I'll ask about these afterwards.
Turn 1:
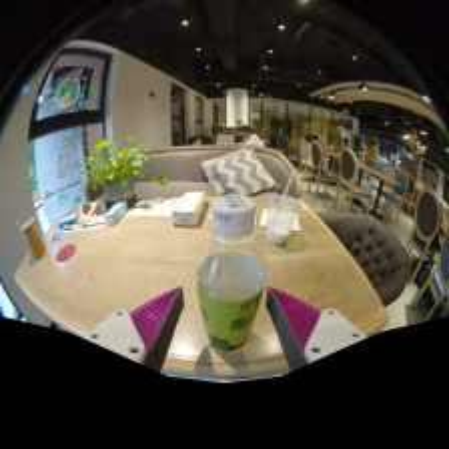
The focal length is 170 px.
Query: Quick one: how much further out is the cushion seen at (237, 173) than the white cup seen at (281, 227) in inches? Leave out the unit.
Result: 34.7
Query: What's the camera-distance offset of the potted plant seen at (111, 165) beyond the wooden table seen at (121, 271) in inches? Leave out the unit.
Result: 7.3
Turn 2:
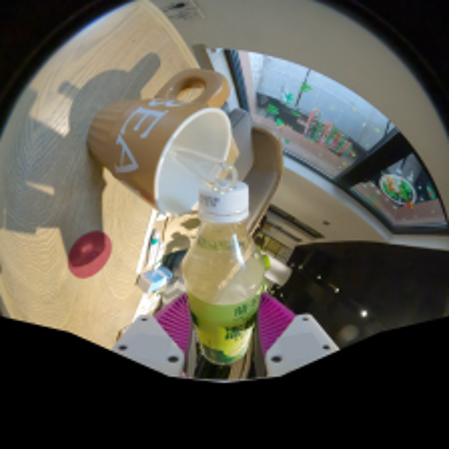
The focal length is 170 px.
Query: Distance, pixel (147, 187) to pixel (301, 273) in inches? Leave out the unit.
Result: 225.5
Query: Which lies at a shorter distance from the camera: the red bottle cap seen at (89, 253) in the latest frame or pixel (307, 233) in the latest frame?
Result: red bottle cap seen at (89, 253) in the latest frame
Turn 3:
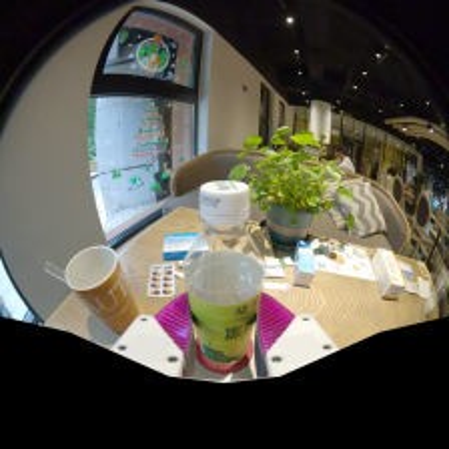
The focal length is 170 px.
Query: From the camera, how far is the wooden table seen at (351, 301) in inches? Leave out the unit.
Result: 10.7
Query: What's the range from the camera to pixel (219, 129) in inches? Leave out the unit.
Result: 69.6
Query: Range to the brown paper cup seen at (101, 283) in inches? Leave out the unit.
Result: 6.0
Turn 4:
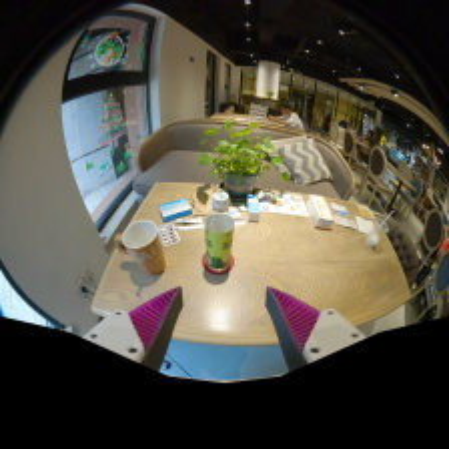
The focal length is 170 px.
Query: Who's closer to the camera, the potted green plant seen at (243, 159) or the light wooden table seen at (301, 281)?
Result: light wooden table
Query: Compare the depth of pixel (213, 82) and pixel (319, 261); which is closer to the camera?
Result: pixel (319, 261)
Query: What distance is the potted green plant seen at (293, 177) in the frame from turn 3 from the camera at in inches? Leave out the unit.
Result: 13.7
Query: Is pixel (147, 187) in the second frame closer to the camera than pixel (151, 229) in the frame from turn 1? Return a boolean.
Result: True
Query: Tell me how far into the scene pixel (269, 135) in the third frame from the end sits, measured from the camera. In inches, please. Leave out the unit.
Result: 39.5
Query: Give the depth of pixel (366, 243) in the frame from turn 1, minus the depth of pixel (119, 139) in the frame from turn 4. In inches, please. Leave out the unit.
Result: -18.9
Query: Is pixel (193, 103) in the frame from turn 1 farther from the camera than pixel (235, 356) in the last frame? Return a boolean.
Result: True
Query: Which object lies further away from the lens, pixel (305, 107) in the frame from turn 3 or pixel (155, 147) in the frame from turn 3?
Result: pixel (305, 107) in the frame from turn 3
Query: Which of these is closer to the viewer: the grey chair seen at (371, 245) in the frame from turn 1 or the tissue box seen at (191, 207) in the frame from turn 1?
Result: tissue box
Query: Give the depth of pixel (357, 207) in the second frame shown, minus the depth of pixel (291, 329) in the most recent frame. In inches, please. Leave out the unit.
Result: 52.3
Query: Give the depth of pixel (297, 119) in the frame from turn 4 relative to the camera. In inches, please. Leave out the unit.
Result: 92.1
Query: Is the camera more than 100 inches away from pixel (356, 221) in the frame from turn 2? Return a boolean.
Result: False
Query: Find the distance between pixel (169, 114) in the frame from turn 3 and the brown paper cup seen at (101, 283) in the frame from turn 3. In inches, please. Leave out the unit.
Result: 57.1
